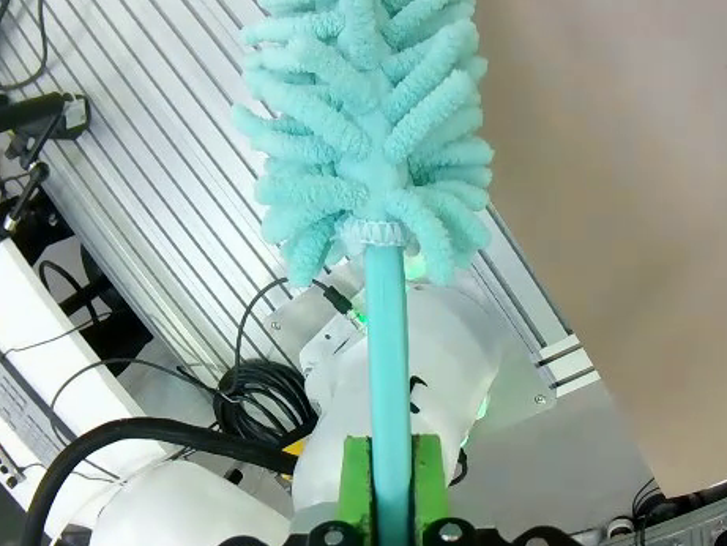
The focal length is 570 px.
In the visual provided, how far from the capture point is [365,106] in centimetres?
11.8

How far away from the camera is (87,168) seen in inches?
25.15

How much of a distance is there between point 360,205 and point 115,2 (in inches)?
22.57

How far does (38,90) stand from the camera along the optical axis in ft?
2.027

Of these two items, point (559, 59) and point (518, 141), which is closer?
point (559, 59)

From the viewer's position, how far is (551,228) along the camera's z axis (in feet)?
1.153

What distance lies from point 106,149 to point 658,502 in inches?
63.23

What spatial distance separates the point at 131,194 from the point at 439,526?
0.620 meters

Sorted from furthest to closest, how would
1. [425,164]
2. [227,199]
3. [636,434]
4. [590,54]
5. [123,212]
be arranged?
[123,212], [227,199], [636,434], [590,54], [425,164]

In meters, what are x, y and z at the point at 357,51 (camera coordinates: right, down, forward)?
(-0.001, -0.048, 0.118)

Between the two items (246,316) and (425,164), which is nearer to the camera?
(425,164)

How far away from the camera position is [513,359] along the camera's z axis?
54.4 centimetres

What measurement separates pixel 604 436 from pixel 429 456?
1.455 metres

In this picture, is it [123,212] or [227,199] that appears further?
[123,212]

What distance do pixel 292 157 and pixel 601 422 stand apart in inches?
57.63

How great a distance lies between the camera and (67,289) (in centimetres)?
146.2

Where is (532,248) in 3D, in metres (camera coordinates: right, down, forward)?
(0.111, -0.017, 0.362)

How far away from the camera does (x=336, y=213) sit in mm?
125

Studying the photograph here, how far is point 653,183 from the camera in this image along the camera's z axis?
0.317 metres

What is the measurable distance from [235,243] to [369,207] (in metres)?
0.510

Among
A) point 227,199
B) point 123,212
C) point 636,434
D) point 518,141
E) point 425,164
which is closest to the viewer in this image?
point 425,164

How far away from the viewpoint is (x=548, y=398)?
1.800ft

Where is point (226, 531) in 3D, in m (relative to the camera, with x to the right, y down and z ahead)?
(-0.070, 0.132, 0.264)
